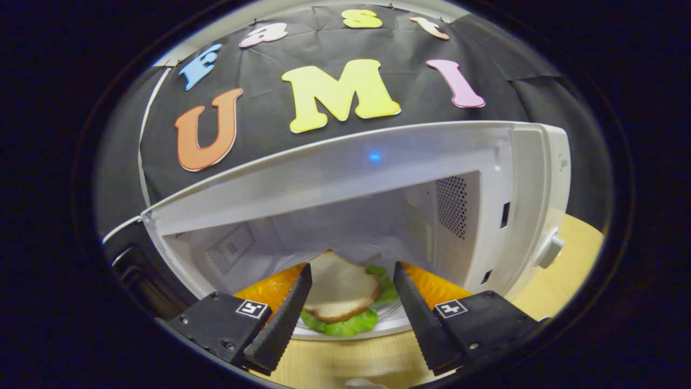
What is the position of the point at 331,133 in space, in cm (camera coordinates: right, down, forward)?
(-4.7, -22.1, 47.4)

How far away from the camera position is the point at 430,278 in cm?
10.3

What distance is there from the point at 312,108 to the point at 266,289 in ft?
1.71

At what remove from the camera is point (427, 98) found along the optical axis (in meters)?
0.46

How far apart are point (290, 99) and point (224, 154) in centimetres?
28.0

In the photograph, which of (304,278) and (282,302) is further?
(304,278)

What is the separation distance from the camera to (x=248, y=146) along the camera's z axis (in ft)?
1.39

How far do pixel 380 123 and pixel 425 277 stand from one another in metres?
0.50

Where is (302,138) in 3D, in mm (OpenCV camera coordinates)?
(-131, -197, 455)

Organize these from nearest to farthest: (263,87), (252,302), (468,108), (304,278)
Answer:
(252,302) < (304,278) < (263,87) < (468,108)

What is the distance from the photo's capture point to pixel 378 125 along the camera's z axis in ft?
1.58

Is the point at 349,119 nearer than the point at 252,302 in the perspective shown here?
No

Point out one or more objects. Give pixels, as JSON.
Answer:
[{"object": "sandwich", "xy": [341, 295]}, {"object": "white microwave oven", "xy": [519, 216]}]

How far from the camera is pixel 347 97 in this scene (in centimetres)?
45.9

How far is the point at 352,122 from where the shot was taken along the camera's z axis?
18.76 inches

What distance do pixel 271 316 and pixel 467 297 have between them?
0.360ft

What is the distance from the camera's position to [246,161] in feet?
1.42

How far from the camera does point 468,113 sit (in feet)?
1.51
